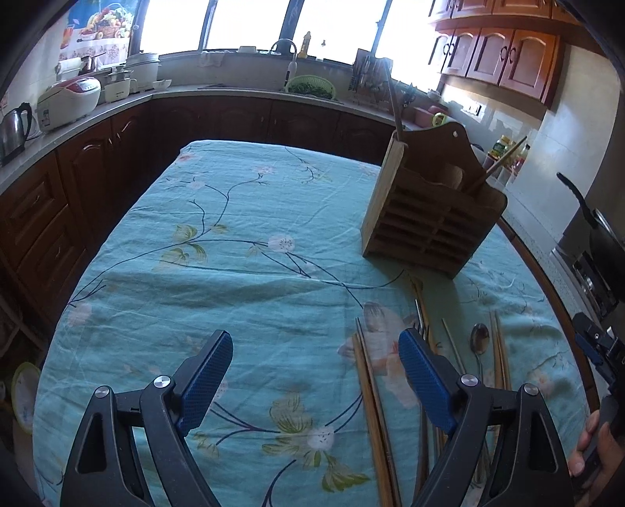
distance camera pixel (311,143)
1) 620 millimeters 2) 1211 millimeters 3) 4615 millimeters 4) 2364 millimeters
2
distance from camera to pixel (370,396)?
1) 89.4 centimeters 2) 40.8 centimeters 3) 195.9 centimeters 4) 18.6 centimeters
4
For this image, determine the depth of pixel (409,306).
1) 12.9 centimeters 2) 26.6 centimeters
2
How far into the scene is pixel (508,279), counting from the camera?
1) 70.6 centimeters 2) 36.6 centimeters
2
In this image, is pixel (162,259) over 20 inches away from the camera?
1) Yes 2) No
2
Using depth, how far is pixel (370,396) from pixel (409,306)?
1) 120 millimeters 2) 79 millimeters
1
